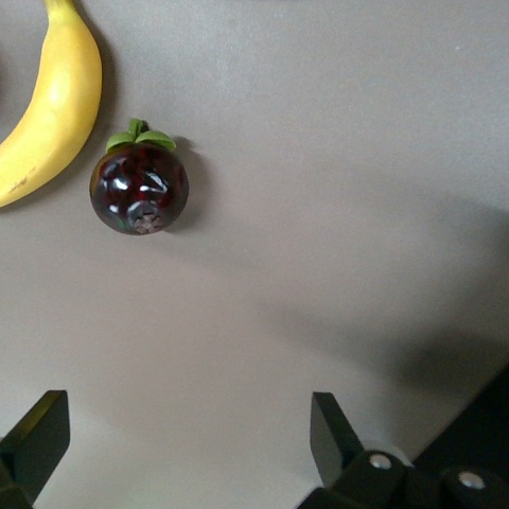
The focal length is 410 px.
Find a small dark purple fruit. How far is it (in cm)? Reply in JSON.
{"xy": [138, 188], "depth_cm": 23.8}
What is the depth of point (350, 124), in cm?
24.0
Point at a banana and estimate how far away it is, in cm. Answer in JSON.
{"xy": [33, 133], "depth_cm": 26.1}
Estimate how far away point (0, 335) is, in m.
0.385
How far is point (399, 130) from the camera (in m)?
0.234
